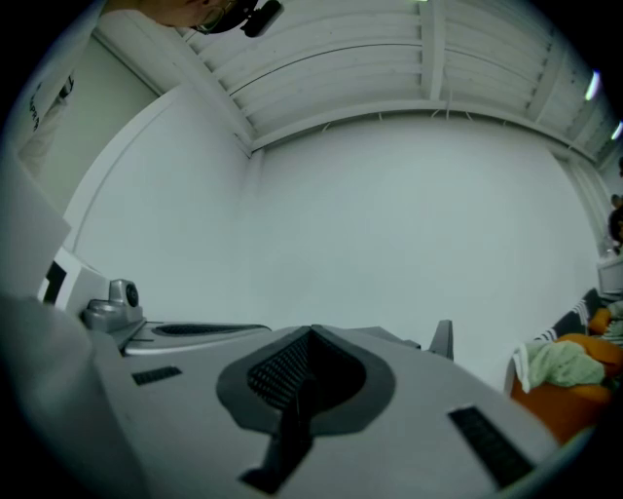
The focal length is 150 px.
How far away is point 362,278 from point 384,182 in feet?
2.05

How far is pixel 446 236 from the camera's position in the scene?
639 mm

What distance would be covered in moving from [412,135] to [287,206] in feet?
3.87

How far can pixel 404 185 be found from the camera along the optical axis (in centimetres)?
79.3

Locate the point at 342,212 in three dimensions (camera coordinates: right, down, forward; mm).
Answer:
(174, -229, 864)

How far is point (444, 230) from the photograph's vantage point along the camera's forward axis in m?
0.65

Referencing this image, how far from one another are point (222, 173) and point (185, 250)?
679 millimetres

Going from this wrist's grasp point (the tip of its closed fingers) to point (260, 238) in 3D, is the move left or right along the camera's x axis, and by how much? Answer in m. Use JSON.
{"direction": "left", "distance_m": 0.363}

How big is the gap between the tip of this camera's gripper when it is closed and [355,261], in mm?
692

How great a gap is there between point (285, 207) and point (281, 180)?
0.28m

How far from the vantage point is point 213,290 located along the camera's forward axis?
0.81 m

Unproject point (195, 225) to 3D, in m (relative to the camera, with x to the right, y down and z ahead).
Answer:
(-0.730, -0.155, 0.756)

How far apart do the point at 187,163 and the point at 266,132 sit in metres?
0.86

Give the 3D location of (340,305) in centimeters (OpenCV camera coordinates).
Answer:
(13.7, 28.1, 71.8)

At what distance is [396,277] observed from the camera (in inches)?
26.62

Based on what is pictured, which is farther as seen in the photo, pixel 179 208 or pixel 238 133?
pixel 238 133

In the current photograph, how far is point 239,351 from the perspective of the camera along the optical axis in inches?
2.51

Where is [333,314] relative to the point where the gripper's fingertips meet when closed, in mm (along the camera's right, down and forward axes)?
(109, 273, 607)

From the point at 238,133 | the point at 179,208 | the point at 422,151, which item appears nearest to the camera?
the point at 179,208

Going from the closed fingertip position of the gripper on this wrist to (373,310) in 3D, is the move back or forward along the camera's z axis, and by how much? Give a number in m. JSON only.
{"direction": "forward", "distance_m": 0.558}

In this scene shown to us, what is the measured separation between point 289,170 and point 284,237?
61.4cm

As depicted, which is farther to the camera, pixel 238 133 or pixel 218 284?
pixel 238 133

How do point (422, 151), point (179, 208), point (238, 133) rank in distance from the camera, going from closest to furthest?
point (179, 208) < point (422, 151) < point (238, 133)

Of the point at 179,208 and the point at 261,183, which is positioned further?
the point at 261,183

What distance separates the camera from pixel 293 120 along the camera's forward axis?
111.1 centimetres

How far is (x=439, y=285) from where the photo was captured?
23.43 inches

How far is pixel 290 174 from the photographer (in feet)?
3.60
